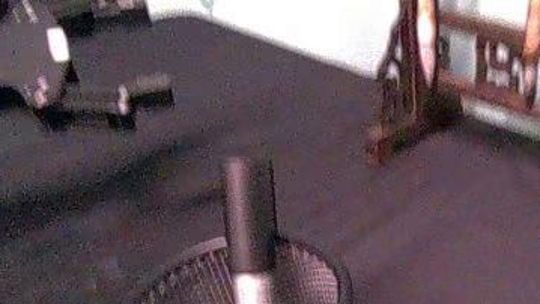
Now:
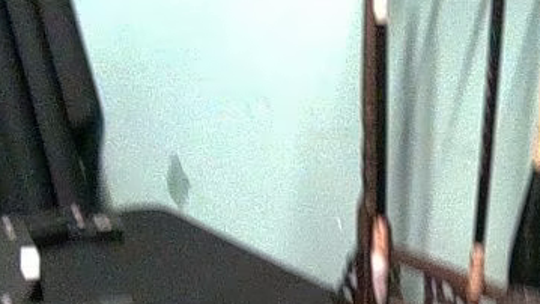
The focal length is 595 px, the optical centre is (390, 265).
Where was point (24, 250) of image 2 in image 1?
[50, 31]
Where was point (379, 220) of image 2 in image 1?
out of view
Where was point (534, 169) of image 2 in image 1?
out of view
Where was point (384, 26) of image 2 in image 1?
out of view
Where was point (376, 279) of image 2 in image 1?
[424, 47]
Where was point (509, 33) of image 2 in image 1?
out of view
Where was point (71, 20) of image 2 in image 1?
out of view
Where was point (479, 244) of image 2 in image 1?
out of view
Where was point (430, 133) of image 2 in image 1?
out of view
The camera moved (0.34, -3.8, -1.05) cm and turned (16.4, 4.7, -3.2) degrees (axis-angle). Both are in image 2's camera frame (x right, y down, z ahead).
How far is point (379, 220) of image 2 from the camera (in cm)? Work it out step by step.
In image 1: out of view, so can't triangulate
Depth ≈ 42.2 cm
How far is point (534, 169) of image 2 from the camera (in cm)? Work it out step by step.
In image 1: out of view, so can't triangulate
Depth ≈ 31.8 cm
